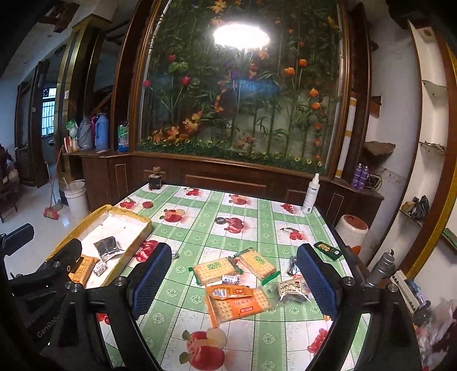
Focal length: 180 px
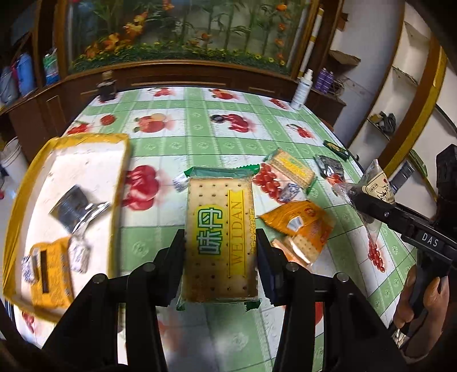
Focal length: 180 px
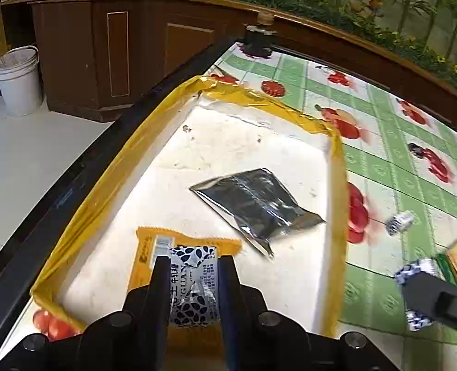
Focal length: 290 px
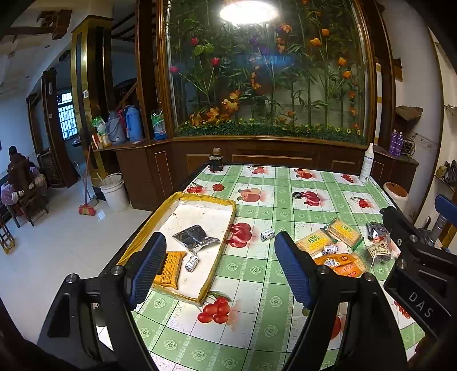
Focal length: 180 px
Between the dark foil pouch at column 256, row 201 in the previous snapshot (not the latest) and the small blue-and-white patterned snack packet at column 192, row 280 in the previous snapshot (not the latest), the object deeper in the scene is the dark foil pouch.
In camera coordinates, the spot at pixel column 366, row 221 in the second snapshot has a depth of 5 inches.
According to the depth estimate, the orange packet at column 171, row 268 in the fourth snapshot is 12 inches from the camera.
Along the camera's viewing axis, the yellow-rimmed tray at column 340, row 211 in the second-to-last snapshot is 9 inches out.
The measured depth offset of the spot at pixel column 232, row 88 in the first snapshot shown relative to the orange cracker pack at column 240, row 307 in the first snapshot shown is 36 inches.
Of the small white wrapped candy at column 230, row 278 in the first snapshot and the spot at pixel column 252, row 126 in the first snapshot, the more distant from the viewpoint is the spot at pixel column 252, row 126 in the first snapshot.
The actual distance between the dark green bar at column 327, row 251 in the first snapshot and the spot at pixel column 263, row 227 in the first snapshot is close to 9 inches.
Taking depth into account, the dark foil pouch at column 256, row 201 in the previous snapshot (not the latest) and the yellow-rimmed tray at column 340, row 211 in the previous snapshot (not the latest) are 3 inches apart.
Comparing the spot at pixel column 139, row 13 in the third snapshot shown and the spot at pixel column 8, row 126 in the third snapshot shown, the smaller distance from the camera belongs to the spot at pixel column 139, row 13 in the third snapshot shown.
